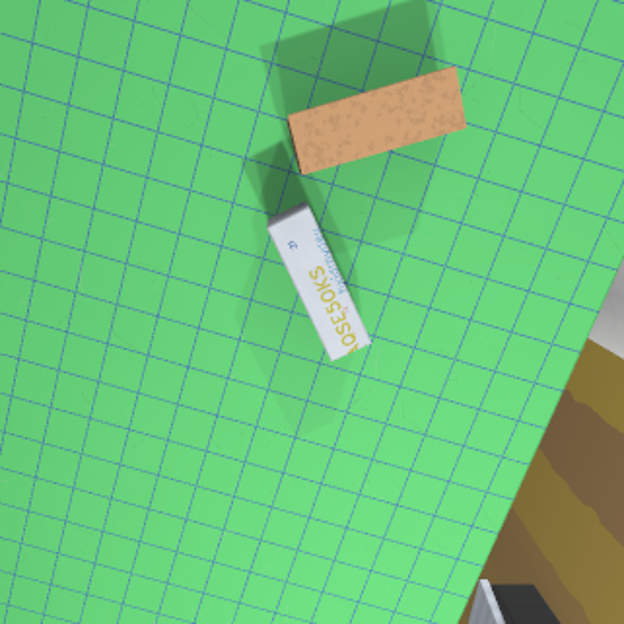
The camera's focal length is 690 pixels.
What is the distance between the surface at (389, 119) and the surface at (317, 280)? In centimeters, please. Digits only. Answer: 8.0
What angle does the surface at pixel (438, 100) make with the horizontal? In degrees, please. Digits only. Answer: 0
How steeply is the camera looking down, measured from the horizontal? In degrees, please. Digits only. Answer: 77
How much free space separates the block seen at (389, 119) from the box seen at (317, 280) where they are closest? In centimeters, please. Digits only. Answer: 1.5
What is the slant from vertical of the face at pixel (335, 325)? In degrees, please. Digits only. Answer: 90
